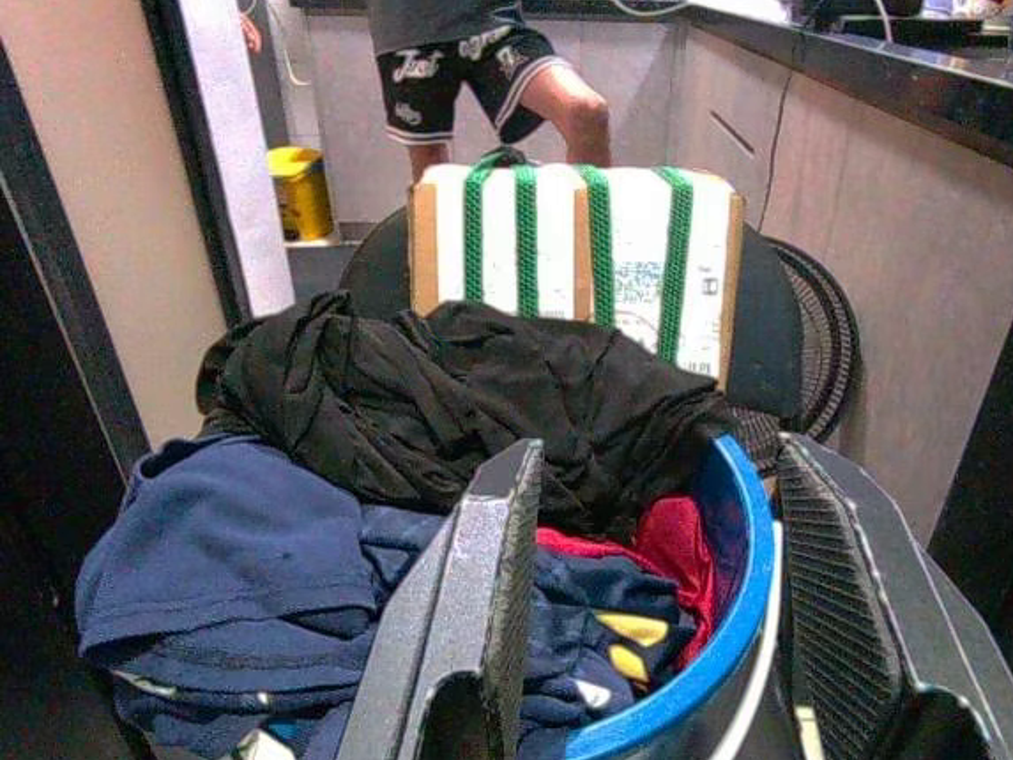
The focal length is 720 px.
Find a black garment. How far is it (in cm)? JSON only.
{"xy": [398, 405], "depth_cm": 42.6}
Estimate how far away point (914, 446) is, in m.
0.77
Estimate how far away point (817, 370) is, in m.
0.92
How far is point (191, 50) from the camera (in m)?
1.04
